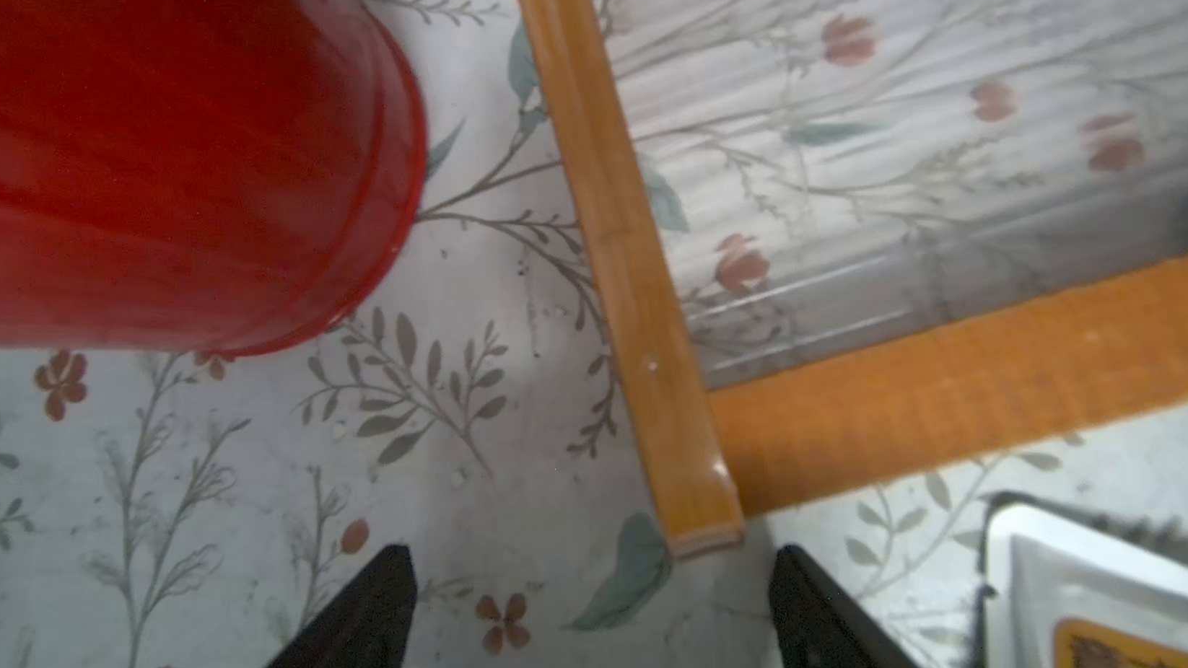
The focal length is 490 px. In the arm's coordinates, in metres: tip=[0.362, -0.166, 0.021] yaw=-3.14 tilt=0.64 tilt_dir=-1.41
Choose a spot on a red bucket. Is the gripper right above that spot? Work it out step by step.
Red bucket: pixel (164, 127)
Where the gripper would land: (593, 552)
Error right in the picture ≈ -0.050 m
Error up in the picture ≈ 0.065 m
Picture right, in the arm's axes = (cos(yaw), sin(yaw)) = (cos(-3.14), sin(-3.14)) = (-1.000, -0.002)
Picture up, in the arm's axes = (-sin(yaw), cos(yaw)) = (0.002, -1.000)
Move = error right × picture right + error up × picture up = -0.050 × (-1.000, -0.002) + 0.065 × (0.002, -1.000) = (0.050, -0.065) m
Goal = tip + move = (0.362, -0.166) + (0.050, -0.065) = (0.412, -0.231) m
Distance to move = √(0.050² + (-0.065)²) = 0.082 m
Lined up (within 0.02 m)? 0.082 ≥ 0.02, so no
